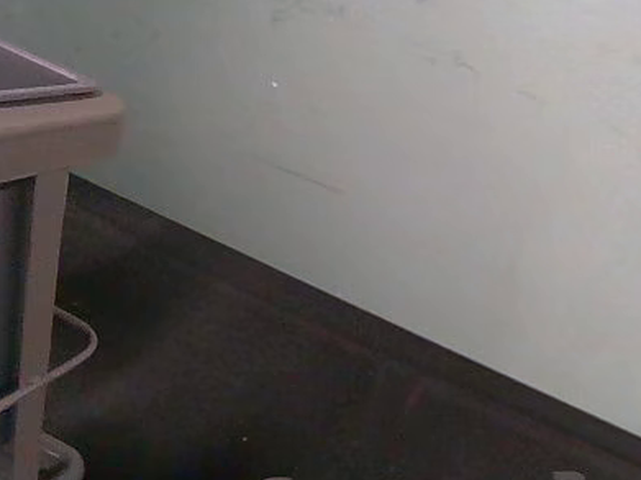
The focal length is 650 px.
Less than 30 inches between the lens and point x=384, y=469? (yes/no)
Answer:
Yes.
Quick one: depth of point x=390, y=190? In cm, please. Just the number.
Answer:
73.7
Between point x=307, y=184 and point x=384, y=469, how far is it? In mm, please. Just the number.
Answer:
494
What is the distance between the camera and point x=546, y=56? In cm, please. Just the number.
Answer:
62.6
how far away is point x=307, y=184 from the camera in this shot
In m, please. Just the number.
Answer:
0.775
